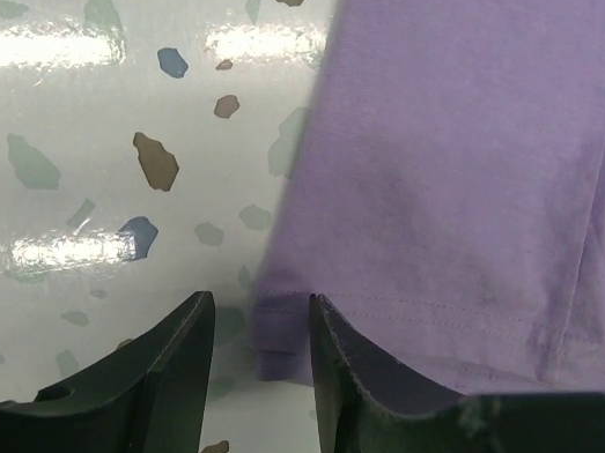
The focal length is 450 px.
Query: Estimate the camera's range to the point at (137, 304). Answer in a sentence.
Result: It's about 149 millimeters away.
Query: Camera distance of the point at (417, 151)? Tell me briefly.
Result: Roughly 158 millimeters from the viewpoint.
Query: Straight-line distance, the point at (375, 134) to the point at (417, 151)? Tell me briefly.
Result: Roughly 16 millimeters.
